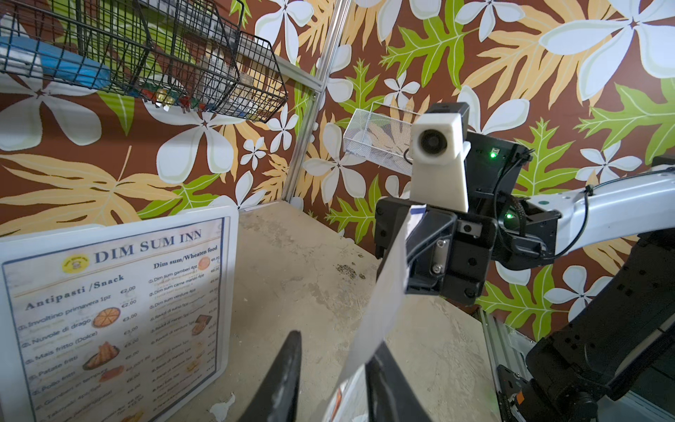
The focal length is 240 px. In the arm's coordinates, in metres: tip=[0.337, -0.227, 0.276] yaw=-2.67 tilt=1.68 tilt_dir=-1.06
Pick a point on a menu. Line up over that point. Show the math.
Menu: pixel (116, 305)
Spot straight below the gripper: below the image
Gap right in the image: about -0.147 m
Gap up in the image: about 0.078 m
Image right, in the arm's axes = (cos(yaw), sin(yaw)) = (cos(-2.67), sin(-2.67)) = (-0.891, -0.454)
Image up, in the arm's axes = (-sin(yaw), cos(yaw)) = (0.454, -0.891)
Move = gap right * image right + gap up * image up = -0.147 * (-0.891, -0.454) + 0.078 * (0.454, -0.891) = (0.166, -0.003) m
Goal = tip + move = (0.337, -0.227) + (0.166, -0.003) = (0.503, -0.230) m
Length of the move = sqrt(0.166^2 + (-0.003)^2) = 0.166 m
Lined up before moving (within 0.02 m)? 0.166 >= 0.02, so no
